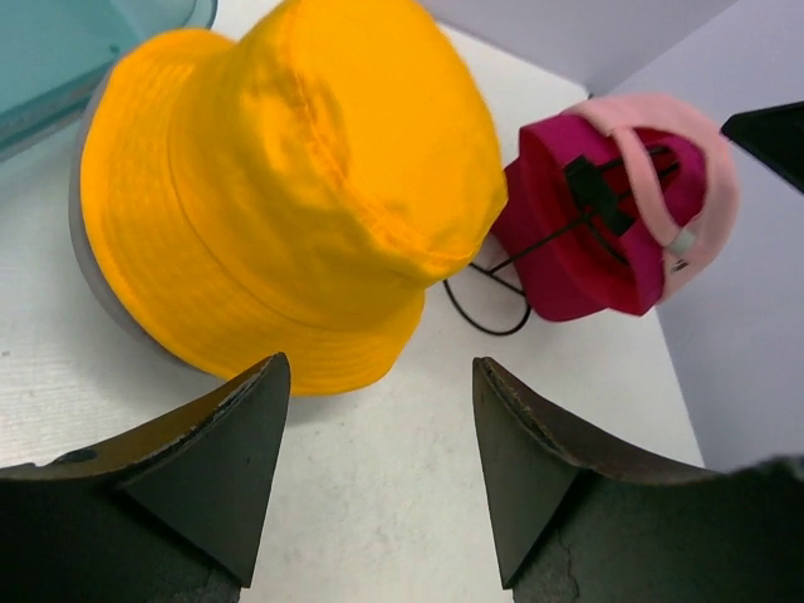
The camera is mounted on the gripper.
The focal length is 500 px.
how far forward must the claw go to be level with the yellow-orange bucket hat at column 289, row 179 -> 0.081 meters
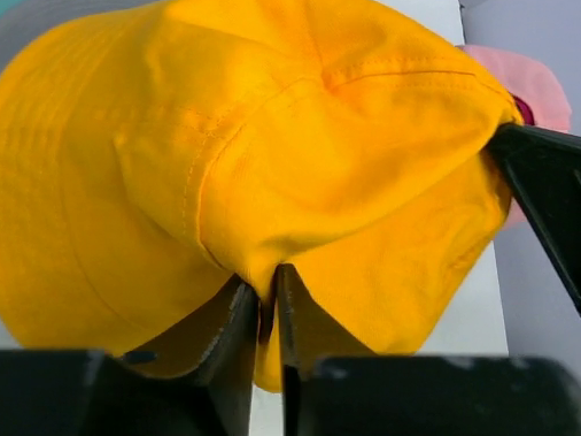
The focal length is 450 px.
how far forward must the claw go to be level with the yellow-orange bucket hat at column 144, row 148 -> 0.023 meters
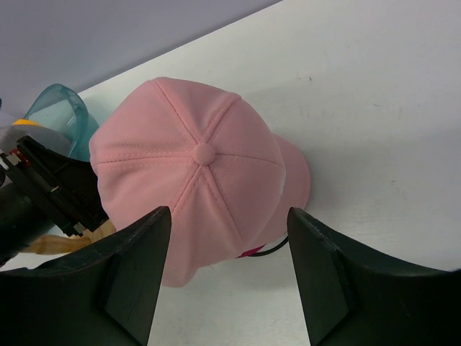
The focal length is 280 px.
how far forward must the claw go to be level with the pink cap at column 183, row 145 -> 0.061 meters
